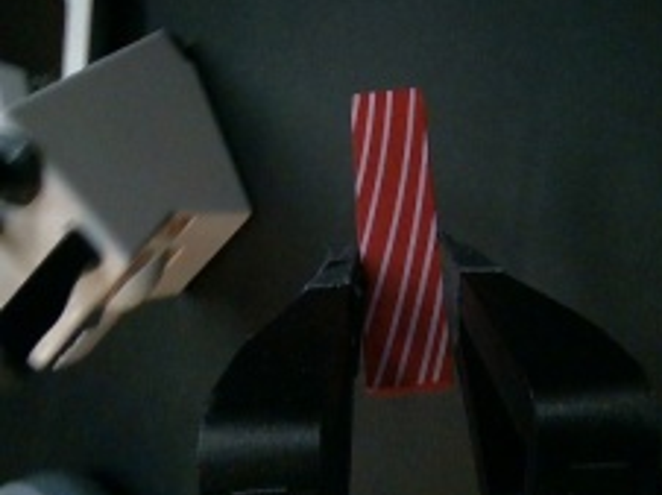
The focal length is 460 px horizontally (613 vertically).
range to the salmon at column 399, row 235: 13 cm
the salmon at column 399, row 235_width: 2 cm
